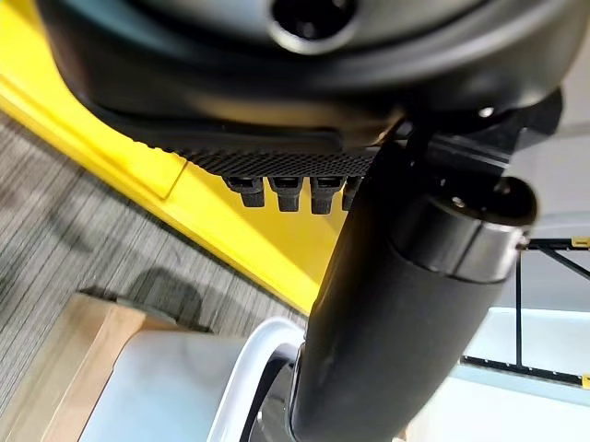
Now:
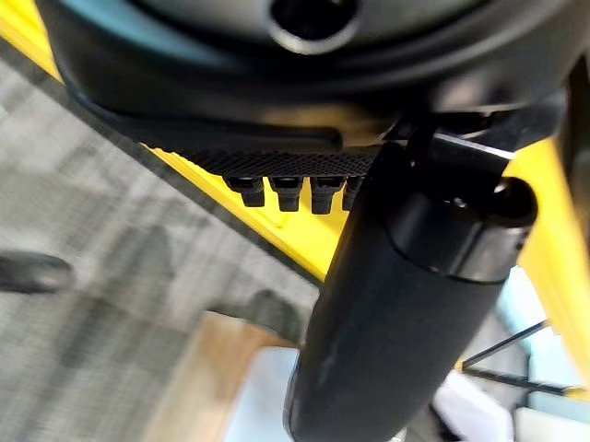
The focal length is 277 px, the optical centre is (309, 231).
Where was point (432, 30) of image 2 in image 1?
on the gripper
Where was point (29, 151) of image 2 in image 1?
out of view
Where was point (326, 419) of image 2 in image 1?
on the gripper
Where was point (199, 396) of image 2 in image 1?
[60, 388]
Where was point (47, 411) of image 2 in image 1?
out of view
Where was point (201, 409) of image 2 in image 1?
[61, 402]
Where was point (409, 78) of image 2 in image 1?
on the gripper
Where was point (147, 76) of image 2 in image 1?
on the gripper
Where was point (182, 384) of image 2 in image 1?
[42, 375]
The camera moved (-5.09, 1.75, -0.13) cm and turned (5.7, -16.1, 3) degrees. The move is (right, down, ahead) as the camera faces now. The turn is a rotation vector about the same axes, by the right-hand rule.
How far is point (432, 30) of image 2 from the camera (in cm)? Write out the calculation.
Match in image 1: it moves with the camera, so can't triangulate
Estimated depth: about 4.0 cm
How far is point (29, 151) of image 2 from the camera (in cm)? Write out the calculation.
Match in image 1: out of view, so can't triangulate
Estimated depth: about 47.6 cm
